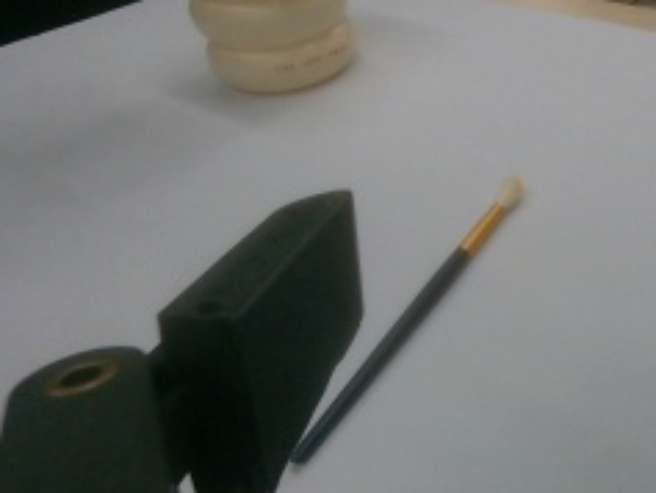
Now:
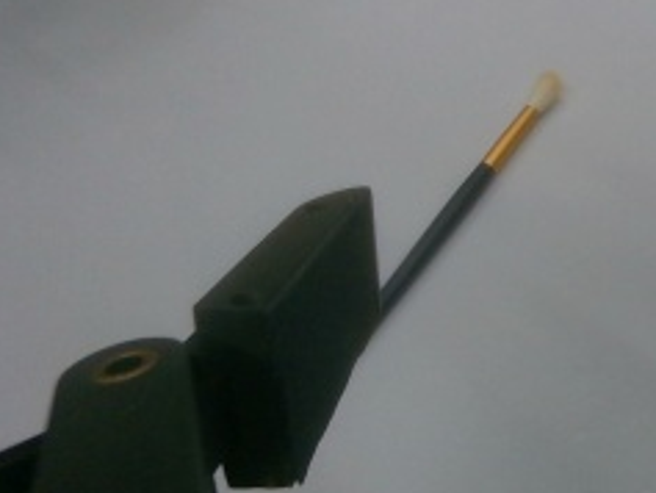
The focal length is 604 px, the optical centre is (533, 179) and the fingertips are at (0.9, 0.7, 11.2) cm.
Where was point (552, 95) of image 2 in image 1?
[516, 196]
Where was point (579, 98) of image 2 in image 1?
[542, 198]
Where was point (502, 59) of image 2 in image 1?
[472, 172]
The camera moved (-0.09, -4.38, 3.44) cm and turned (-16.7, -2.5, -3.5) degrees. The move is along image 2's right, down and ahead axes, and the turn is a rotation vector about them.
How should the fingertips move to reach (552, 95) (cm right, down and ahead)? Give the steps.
Match in image 1: (516, 196)
Lens distortion: small
With the camera's turn undone = (516, 196) rotated by (16.7, 2.5, 3.5) degrees = (547, 16)
Parallax in y = 16 - 95 = -79 px
Pixels from centre = 16 - 179 = -163 px
Depth = (focal length * move down - pixels from centre * move ahead) / parallax = (604 * (-4.38) - (-163) * 3.44) / (-79) = (-2645.52 - (-560.72)) / (-79) = -2084.8 / (-79) = 26.4 cm
Right of the camera = (x - centre x) * depth / focal length = (552 - 533) * 26.4 / 604 = 0.8 cm
Down from the camera = (y - centre y) * depth / focal length = (95 - 179) * 26.4 / 604 = -3.7 cm
From the fingertips = (right, down, depth) - fingertips = (0.8, -3.7, 26.4) - (0.9, 0.7, 11.2) = (-0.1, -4.4, 15.2) cm
Is that point where the fingertips would close? no
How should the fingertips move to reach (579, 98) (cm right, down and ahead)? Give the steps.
Match in image 1: (542, 198)
Lens distortion: small
With the camera's turn undone = (542, 198) rotated by (16.7, 2.5, 3.5) degrees = (574, 20)
Parallax in y = 20 - 98 = -78 px
Pixels from centre = 20 - 179 = -159 px
Depth = (focal length * move down - pixels from centre * move ahead) / parallax = (604 * (-4.38) - (-159) * 3.44) / (-78) = (-2645.52 - (-546.96)) / (-78) = -2098.56 / (-78) = 26.9 cm
Right of the camera = (x - centre x) * depth / focal length = (579 - 533) * 26.9 / 604 = 2.0 cm
Down from the camera = (y - centre y) * depth / focal length = (98 - 179) * 26.9 / 604 = -3.6 cm
From the fingertips = (right, down, depth) - fingertips = (2.0, -3.6, 26.9) - (0.9, 0.7, 11.2) = (1.1, -4.3, 15.7) cm
Is that point where the fingertips would close? no
